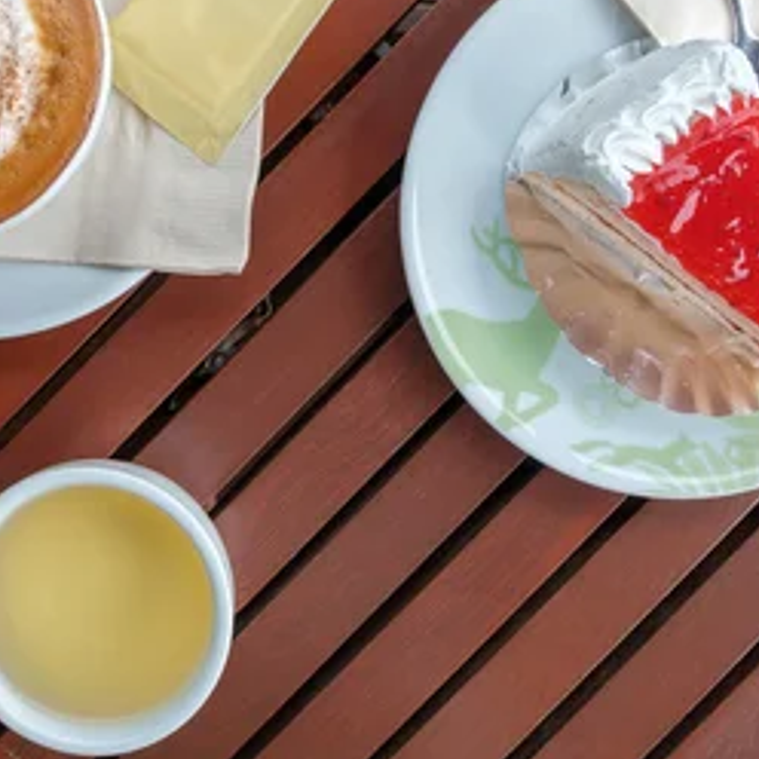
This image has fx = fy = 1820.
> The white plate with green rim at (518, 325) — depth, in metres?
0.526 metres
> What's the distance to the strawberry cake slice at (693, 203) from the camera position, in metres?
0.475 metres
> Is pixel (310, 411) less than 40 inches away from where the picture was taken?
yes
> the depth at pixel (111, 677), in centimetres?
53.2 centimetres
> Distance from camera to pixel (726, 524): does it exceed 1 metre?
no
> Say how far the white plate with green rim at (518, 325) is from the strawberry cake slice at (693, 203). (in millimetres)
73 millimetres
